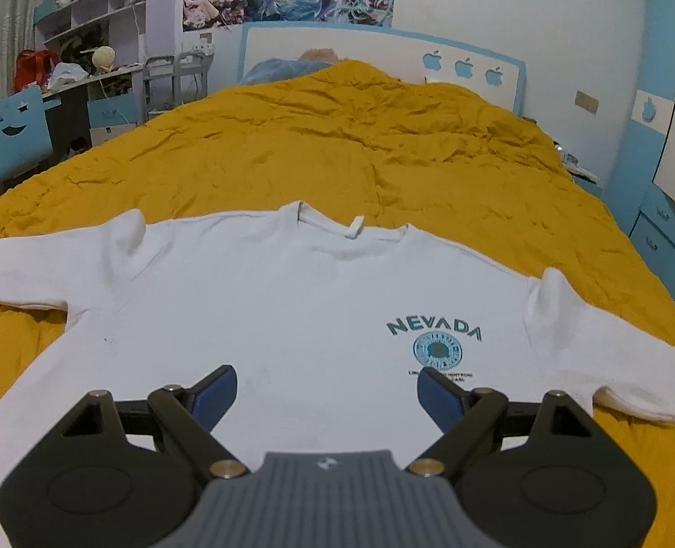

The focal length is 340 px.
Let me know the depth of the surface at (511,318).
approx. 13.0 inches
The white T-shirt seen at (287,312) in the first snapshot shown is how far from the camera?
approx. 12.2 inches
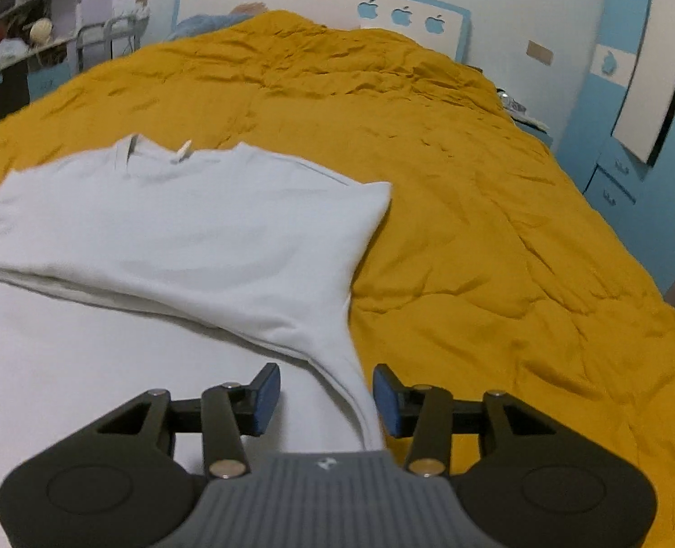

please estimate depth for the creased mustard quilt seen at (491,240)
approx. 11.7 inches
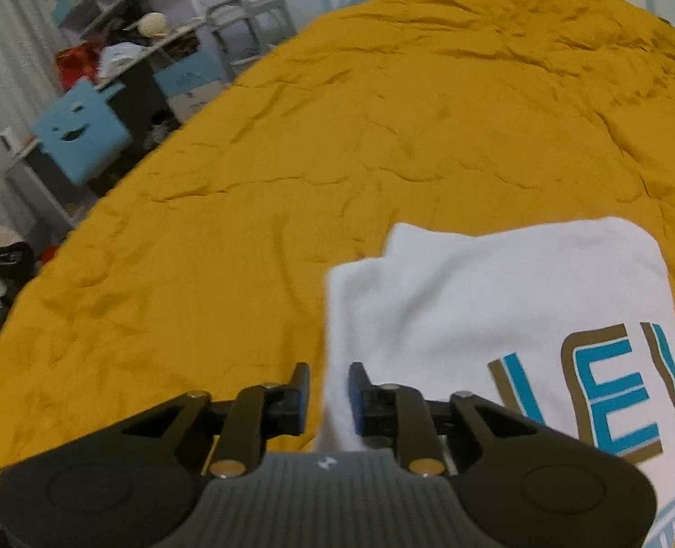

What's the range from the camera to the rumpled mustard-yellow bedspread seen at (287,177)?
approx. 15.4 inches
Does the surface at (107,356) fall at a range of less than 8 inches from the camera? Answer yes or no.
no
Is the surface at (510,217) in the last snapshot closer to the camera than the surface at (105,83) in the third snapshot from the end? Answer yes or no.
yes
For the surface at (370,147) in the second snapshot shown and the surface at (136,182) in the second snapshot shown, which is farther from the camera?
the surface at (370,147) in the second snapshot shown
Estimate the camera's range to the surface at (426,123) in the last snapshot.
approx. 15.8 inches
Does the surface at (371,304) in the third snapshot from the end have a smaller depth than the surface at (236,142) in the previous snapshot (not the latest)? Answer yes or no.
yes
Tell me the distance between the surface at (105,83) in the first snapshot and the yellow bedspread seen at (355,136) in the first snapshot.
approx. 62.7 inches
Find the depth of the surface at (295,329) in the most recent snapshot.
approx. 10.1 inches
